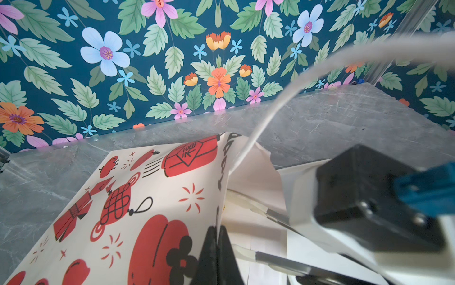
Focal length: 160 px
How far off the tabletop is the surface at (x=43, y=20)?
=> 23.7 centimeters
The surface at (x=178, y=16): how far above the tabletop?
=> 22.3 centimeters
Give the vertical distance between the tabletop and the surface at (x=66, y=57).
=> 17.8 centimeters
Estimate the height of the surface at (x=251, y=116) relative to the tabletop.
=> 0.0 centimeters
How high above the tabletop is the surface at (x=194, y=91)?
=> 5.9 centimeters
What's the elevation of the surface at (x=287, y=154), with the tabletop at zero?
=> 0.0 centimeters
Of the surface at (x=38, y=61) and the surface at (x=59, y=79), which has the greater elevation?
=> the surface at (x=38, y=61)
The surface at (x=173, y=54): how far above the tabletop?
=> 15.7 centimeters
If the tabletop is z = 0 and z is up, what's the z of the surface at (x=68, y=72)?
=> 15.2 centimeters
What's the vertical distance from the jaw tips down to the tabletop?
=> 20.2 centimeters
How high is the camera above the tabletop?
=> 30.6 centimeters
